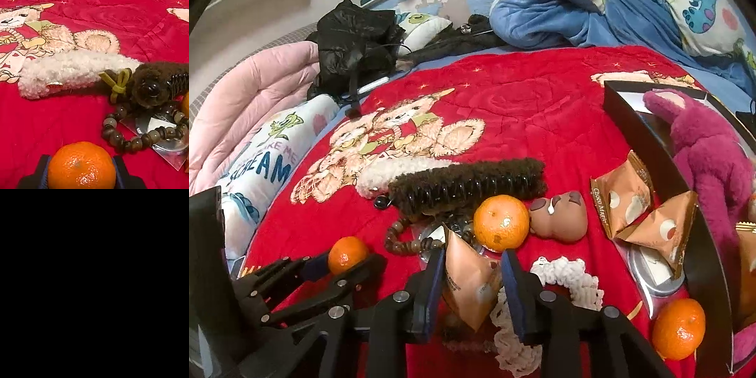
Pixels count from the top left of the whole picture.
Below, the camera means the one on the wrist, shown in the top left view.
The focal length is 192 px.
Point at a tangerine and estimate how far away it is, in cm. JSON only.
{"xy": [82, 175], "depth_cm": 9.1}
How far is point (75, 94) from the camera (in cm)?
16.8
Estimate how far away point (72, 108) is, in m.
0.158
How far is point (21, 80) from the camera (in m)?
0.150
